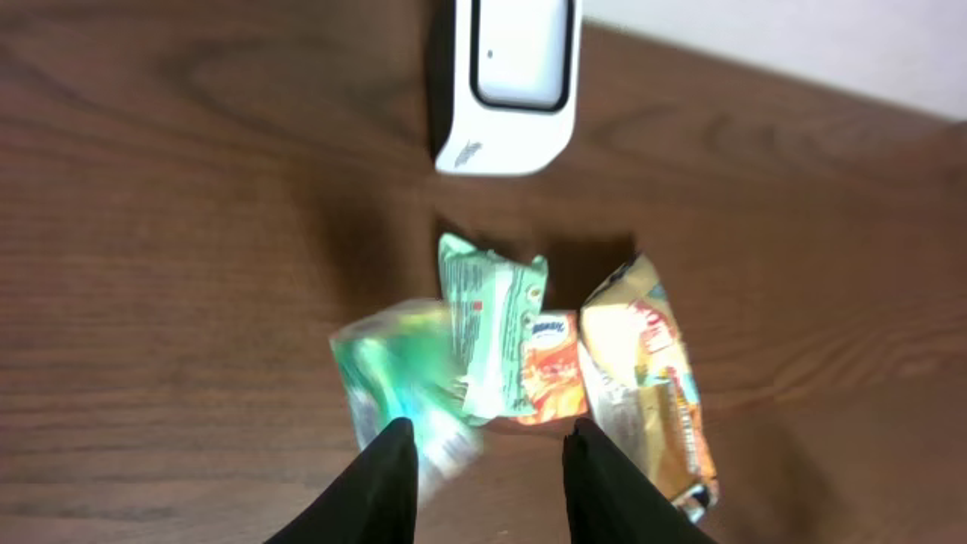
The approach-axis offset between the TCP and the orange packet at 552,380 is 20 cm.
Moving straight along its axis, the tool tip reaches the level of the teal packet at 494,286 after 20 cm.
The left/right displacement of the orange packet at 552,380 relative to the tool tip is 4 cm to the right.
